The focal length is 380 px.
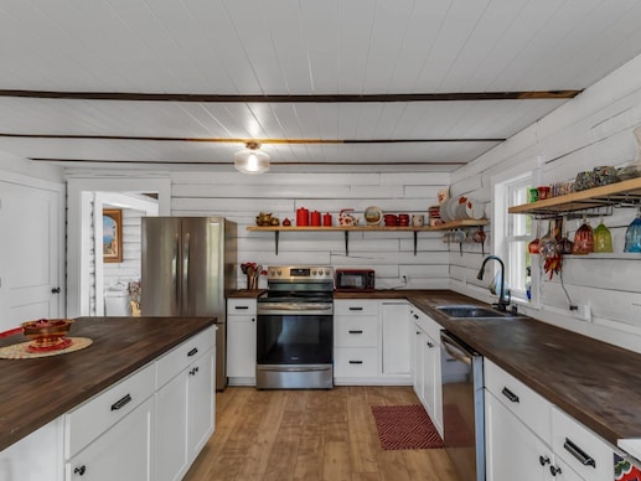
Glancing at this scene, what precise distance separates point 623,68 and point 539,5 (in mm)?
753

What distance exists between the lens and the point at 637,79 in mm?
1650

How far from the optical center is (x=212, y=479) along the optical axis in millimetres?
2328

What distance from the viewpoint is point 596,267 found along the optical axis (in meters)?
1.88

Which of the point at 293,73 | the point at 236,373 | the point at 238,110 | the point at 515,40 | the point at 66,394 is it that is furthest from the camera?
the point at 236,373

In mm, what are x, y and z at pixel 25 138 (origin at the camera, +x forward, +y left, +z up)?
(3166, 2378, 827)

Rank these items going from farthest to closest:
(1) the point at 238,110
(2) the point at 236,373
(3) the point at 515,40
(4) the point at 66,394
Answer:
(2) the point at 236,373 > (1) the point at 238,110 > (3) the point at 515,40 > (4) the point at 66,394

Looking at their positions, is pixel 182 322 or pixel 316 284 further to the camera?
pixel 316 284

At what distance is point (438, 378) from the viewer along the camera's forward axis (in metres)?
2.63

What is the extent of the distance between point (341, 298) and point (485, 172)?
5.93 ft

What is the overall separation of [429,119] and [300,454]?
2.46 m

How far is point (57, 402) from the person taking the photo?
1207 mm

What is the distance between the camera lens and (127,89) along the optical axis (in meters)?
2.19

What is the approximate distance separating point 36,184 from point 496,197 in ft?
14.7

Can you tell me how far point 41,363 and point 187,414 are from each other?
86cm

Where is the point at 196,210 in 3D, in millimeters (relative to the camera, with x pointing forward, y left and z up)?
(4471, 1437, 354)

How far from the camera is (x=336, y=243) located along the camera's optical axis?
438cm

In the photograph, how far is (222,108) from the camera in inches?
95.4

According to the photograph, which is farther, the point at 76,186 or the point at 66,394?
the point at 76,186

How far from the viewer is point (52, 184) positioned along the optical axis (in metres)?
4.24

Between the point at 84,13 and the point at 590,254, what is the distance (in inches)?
100.0

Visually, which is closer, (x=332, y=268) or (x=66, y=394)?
(x=66, y=394)

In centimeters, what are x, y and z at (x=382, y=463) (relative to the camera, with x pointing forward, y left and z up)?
(245, -41, -146)
